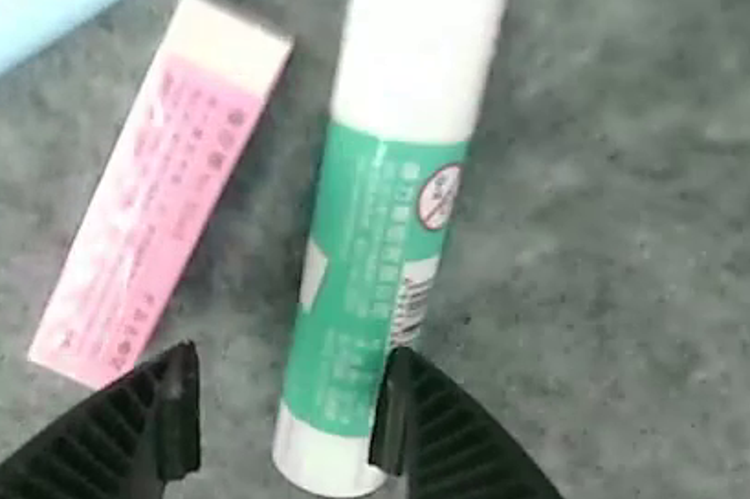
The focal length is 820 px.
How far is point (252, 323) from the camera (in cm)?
13.8
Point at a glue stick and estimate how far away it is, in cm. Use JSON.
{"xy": [389, 210], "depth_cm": 11.5}
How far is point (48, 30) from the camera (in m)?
0.114
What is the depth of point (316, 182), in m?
0.128
